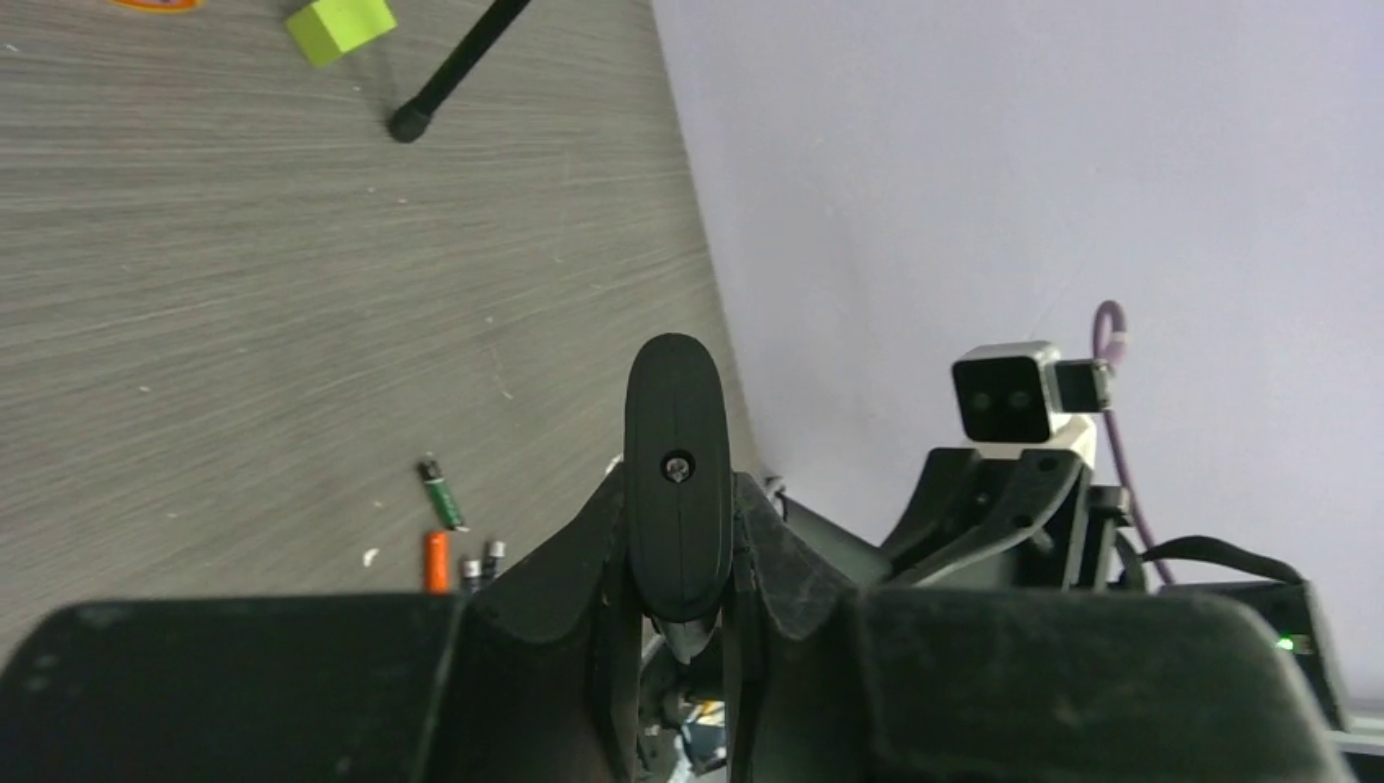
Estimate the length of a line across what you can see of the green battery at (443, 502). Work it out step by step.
Physical span ≈ 4.7 cm
Edges: (422, 459), (458, 531)
Span in the image = √((458 − 422)² + (531 − 459)²) = 80 px
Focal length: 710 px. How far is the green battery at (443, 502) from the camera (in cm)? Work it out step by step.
Depth = focal length × physical span / span in the image = 710 × 4.7 / 80 = 41.7 cm
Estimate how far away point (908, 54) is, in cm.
68.5
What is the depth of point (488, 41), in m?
0.373
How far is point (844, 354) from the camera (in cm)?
79.8
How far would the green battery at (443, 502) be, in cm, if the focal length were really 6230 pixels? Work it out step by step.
Depth = focal length × physical span / span in the image = 6230 × 4.7 / 80 = 366.0 cm
